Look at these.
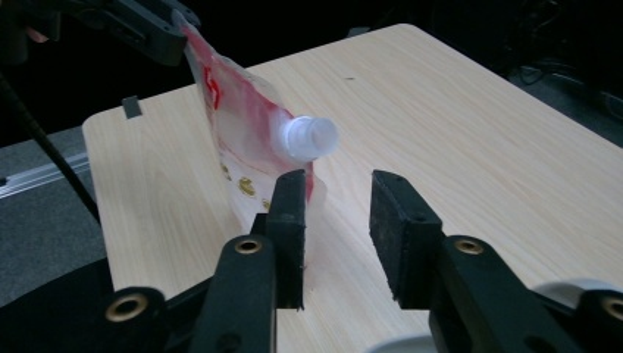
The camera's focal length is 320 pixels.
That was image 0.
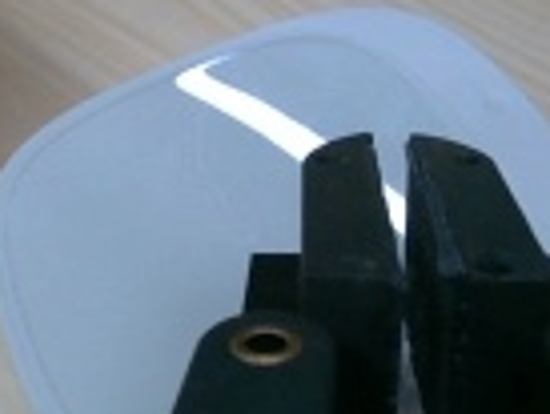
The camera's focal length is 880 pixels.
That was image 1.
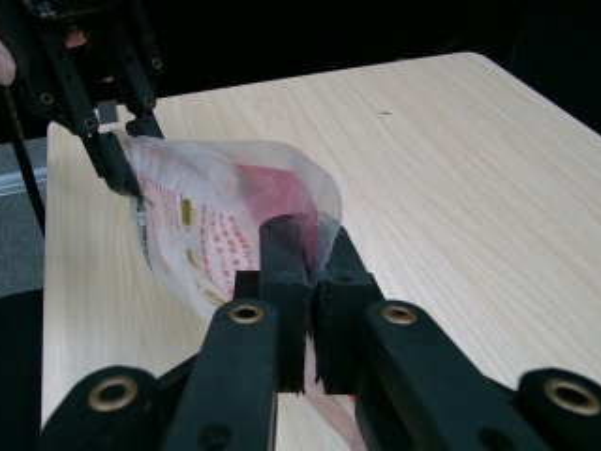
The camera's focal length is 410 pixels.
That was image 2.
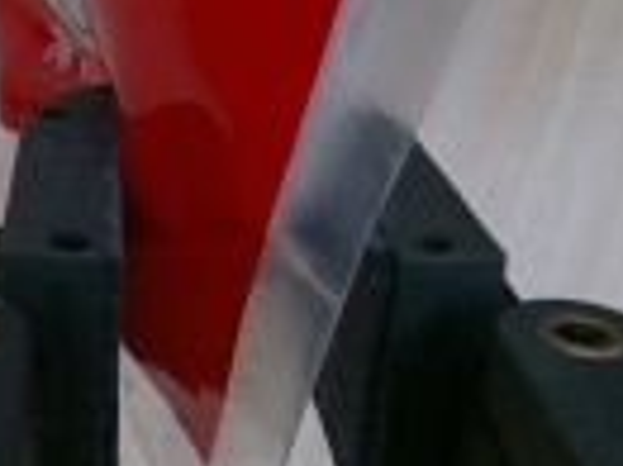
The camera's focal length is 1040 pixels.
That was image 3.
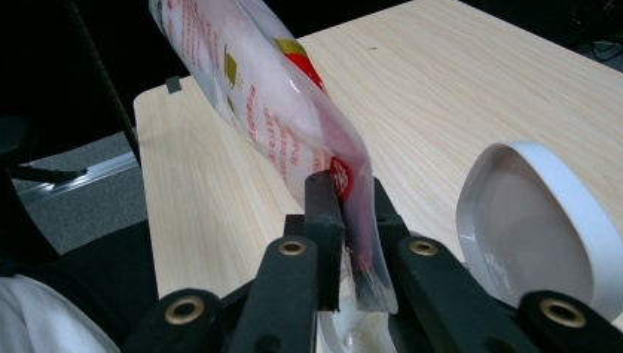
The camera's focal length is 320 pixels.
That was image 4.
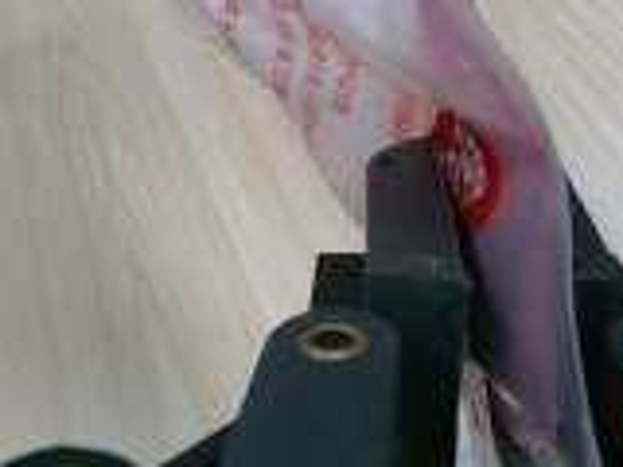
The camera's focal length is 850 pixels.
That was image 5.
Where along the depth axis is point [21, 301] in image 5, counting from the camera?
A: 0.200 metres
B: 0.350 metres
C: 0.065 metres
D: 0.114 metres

B

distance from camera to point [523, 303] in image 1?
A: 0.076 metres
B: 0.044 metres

A

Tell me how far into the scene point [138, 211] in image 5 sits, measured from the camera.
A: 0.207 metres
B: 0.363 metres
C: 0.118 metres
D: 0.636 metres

B

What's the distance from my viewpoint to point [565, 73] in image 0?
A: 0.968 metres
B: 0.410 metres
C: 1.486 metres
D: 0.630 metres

C

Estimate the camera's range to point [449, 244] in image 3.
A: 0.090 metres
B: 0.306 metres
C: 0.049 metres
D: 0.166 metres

A

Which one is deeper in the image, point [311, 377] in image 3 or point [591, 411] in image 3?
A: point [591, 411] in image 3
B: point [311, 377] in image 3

B

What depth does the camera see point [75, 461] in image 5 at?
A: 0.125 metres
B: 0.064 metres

B

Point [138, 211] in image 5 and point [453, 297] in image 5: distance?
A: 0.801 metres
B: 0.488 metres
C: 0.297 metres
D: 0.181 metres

C

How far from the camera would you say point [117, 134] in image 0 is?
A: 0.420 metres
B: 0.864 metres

A

